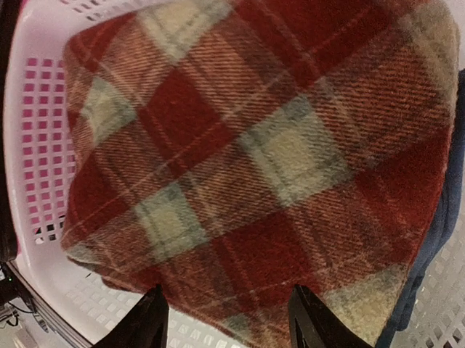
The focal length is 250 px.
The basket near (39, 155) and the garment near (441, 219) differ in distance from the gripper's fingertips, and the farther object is the basket.
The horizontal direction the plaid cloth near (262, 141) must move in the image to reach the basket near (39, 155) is left.
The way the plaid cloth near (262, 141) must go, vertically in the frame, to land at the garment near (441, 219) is down.
